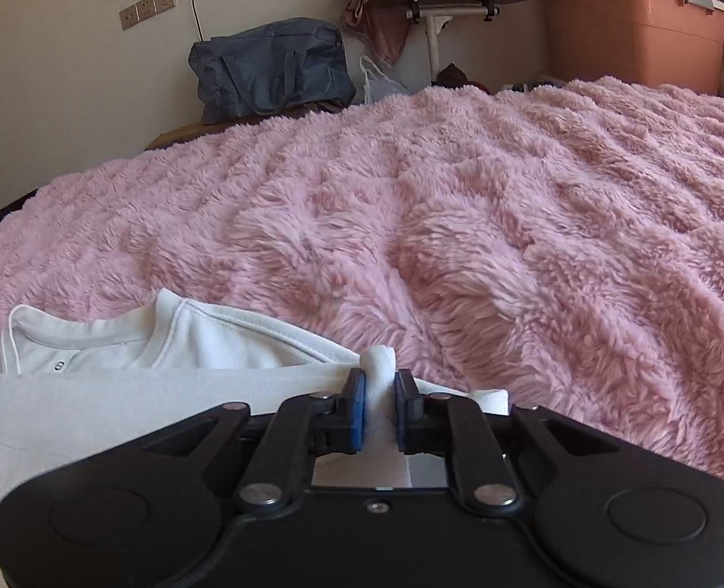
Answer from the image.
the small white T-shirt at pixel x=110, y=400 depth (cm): 16.0
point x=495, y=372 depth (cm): 15.8
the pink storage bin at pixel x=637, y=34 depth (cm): 63.2
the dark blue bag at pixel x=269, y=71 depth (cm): 109.3
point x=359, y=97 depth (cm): 122.7
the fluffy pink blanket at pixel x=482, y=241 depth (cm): 21.5
